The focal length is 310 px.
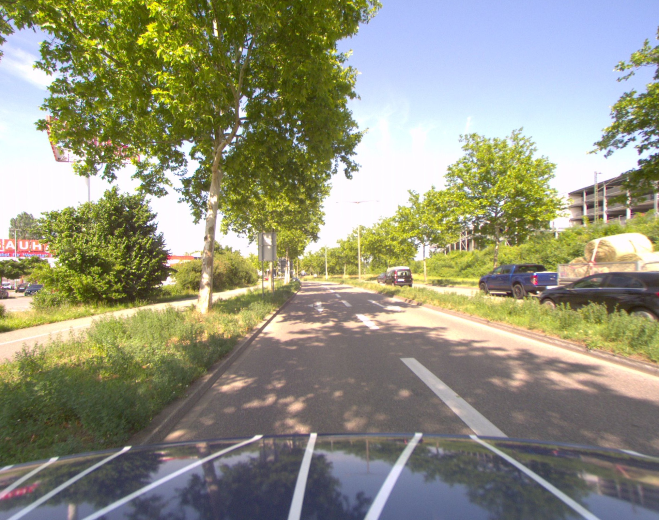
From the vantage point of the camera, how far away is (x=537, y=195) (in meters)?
22.0

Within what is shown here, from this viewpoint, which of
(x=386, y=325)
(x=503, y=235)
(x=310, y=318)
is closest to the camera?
(x=386, y=325)

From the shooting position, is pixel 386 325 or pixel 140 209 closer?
pixel 386 325

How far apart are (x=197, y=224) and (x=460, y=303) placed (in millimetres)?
10841

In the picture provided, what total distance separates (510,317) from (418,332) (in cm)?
239

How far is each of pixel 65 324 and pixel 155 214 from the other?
9.24 m

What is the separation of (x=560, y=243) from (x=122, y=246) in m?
43.0

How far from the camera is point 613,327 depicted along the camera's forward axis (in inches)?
226

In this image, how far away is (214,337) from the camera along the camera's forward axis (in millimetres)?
7151

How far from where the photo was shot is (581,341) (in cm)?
546

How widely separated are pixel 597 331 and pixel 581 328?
1245mm

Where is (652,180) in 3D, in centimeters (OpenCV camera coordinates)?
(1362, -333, 1410)

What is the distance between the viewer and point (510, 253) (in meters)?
50.4

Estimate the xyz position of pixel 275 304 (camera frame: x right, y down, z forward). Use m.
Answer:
(-2.55, 2.10, 14.31)

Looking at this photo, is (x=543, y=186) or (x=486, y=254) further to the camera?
(x=486, y=254)

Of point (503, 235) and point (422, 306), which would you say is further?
point (503, 235)

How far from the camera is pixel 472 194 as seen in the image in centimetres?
2495

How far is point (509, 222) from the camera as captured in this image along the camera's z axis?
24.1 m

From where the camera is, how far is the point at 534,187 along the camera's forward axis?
22.4 meters

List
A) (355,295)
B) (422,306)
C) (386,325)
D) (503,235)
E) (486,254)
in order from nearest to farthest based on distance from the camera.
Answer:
(386,325) → (422,306) → (355,295) → (503,235) → (486,254)

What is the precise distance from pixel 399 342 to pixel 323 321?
3877 mm

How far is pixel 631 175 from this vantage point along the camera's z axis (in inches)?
580

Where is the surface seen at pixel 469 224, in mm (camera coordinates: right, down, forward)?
(13069, -3229, 30071)
